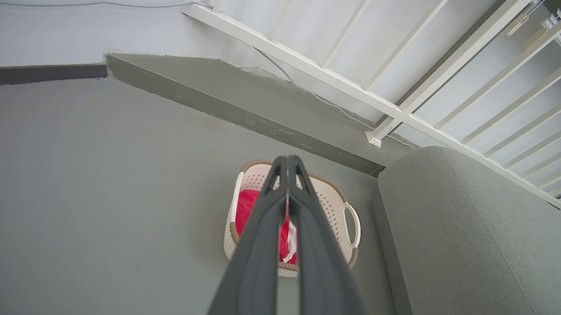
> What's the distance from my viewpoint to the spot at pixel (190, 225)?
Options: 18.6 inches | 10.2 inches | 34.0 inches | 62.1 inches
18.6 inches
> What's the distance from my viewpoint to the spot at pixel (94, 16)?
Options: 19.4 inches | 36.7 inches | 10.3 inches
19.4 inches
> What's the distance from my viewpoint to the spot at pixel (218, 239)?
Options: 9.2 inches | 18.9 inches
18.9 inches
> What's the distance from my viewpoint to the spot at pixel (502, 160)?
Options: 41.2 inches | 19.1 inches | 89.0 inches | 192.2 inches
41.2 inches
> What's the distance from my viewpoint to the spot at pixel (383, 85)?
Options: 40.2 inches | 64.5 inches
40.2 inches
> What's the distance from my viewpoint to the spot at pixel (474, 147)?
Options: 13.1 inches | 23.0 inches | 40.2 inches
40.2 inches
